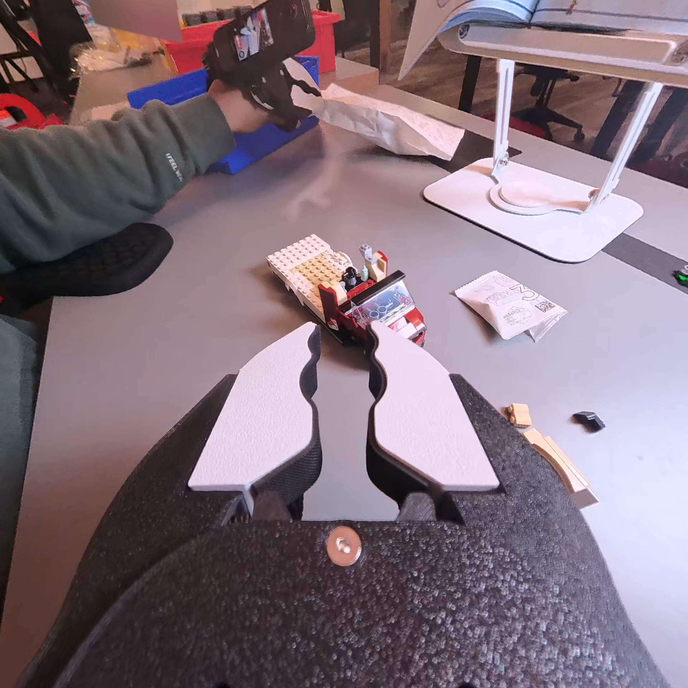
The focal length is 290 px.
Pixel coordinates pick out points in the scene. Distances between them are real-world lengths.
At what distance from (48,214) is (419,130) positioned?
0.502 m

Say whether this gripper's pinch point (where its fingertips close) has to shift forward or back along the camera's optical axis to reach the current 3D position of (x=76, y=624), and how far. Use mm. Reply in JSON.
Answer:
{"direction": "back", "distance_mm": 100}

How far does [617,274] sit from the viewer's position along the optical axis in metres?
0.290

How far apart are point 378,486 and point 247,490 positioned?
3.4cm

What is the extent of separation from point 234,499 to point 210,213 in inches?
18.38

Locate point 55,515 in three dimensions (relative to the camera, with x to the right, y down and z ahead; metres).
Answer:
(-0.196, 0.117, 0.196)

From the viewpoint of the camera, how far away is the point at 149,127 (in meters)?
0.346

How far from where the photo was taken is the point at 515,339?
253mm

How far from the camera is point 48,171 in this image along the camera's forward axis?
31.7cm

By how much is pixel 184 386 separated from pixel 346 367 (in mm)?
142

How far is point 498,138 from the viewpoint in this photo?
0.377m

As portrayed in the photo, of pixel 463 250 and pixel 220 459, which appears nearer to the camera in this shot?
pixel 220 459

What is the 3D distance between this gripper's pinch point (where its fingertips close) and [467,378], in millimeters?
140

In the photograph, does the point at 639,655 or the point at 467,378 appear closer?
the point at 639,655

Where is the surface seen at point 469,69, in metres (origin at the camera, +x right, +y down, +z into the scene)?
(0.852, -1.862, 1.957)

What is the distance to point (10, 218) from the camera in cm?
31.2

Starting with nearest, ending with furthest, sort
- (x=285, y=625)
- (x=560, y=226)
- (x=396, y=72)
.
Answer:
(x=285, y=625) < (x=560, y=226) < (x=396, y=72)

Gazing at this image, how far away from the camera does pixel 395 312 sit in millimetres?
227

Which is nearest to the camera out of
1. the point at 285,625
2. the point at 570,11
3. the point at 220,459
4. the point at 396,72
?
the point at 285,625

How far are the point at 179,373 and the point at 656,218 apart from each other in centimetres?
54.9

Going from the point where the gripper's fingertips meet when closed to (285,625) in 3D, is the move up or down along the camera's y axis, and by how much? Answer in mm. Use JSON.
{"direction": "down", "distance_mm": 48}

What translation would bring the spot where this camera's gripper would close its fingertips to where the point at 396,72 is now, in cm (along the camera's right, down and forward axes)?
(68.5, -350.9, 359.6)

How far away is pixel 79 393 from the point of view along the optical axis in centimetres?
25.5

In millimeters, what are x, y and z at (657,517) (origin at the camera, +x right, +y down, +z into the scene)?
(185, 102, 170)

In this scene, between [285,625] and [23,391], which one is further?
[23,391]

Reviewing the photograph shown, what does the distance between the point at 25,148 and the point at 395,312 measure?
0.427 m

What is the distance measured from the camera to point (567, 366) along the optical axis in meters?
0.234
